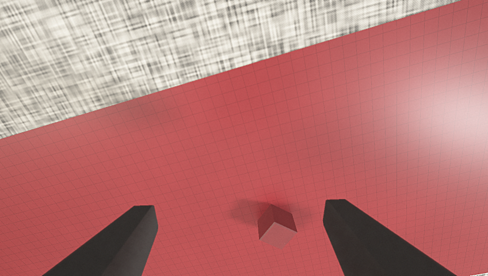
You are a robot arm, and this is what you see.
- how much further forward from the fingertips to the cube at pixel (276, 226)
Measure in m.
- 0.051 metres.
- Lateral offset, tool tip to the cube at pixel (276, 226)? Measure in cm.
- Right: 2.8 centimetres.
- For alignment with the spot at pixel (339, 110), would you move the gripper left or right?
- Right.
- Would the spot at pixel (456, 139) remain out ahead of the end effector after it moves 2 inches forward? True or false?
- True.
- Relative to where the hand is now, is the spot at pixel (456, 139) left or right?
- Right.
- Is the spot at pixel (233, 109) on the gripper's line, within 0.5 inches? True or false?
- False.
